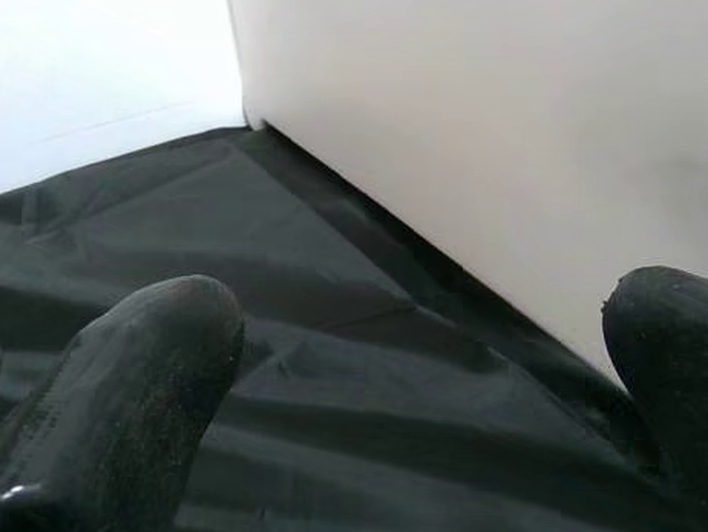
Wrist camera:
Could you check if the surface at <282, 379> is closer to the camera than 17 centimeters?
No
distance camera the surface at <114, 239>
It's roughly 39.0 centimeters from the lens.
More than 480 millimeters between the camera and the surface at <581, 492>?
No
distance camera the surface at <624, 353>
Around 9.3 centimeters.
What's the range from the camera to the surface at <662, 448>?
It's 8.5 centimeters away.
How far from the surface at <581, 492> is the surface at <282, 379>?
It comes to 12.2 centimeters.
